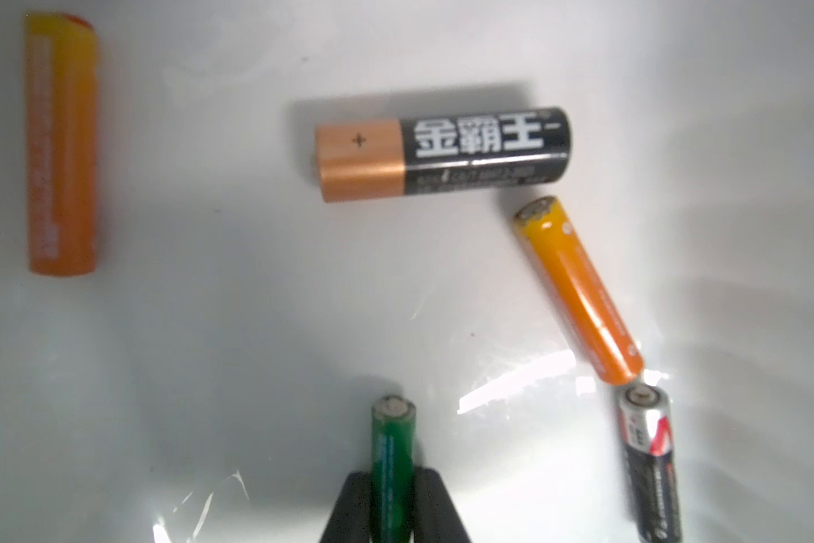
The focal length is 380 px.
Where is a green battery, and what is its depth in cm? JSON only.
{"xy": [393, 411], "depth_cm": 8.5}
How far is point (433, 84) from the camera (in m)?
0.07
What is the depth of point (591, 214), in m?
0.08
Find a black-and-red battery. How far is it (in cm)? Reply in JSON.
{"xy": [643, 401], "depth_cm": 9.0}
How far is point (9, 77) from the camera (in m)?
0.07
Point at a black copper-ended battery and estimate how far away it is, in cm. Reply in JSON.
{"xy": [378, 158], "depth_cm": 6.8}
